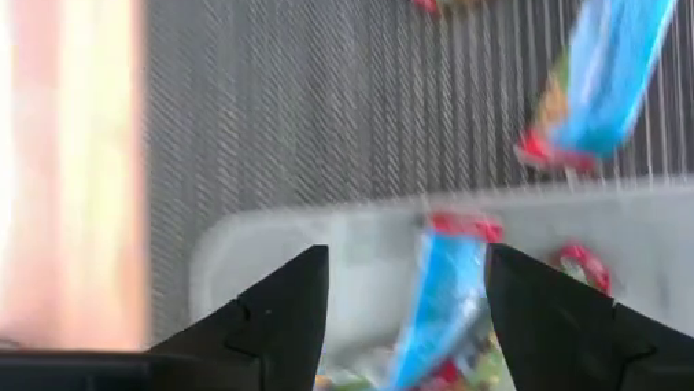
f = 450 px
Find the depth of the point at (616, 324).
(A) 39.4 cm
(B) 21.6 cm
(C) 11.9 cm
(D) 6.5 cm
D
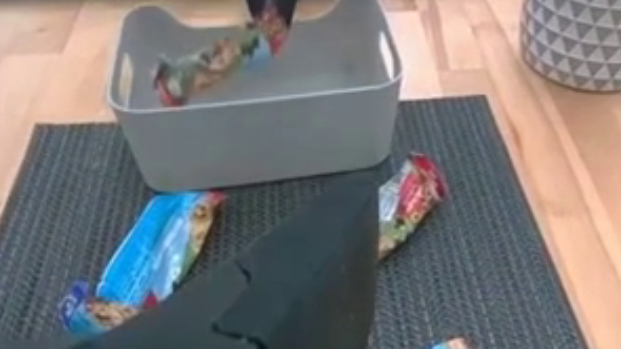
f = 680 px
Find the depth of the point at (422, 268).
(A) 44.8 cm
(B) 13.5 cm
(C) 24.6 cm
A
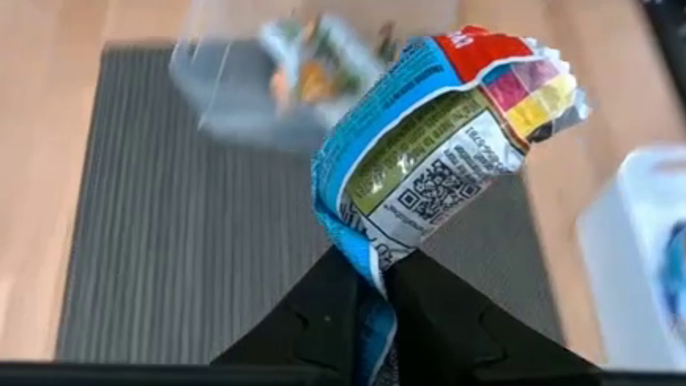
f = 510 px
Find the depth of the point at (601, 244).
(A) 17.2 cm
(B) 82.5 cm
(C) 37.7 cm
C
